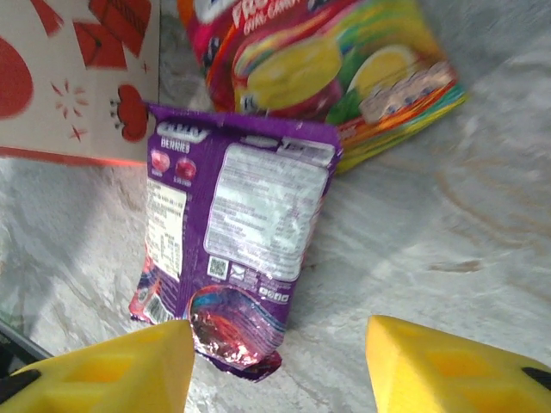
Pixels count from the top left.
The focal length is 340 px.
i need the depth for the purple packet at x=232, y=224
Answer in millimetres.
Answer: around 181 mm
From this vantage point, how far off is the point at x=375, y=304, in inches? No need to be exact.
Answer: around 7 in
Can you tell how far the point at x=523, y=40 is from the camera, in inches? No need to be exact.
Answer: around 6 in
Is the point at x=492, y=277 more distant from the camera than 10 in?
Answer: no
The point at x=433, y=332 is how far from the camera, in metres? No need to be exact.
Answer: around 0.08 m
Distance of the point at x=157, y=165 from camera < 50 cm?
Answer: yes
